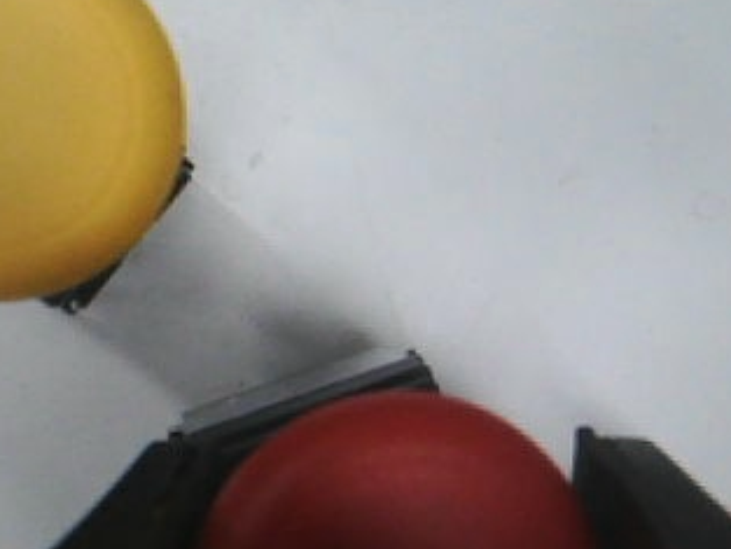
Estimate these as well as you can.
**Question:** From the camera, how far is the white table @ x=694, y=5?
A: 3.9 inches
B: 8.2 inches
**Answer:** B

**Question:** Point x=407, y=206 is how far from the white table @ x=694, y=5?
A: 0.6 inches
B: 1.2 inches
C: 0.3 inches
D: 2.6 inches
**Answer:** D

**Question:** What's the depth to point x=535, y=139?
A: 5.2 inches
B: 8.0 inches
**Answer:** B

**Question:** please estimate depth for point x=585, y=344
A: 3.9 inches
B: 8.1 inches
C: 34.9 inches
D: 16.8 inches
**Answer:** B

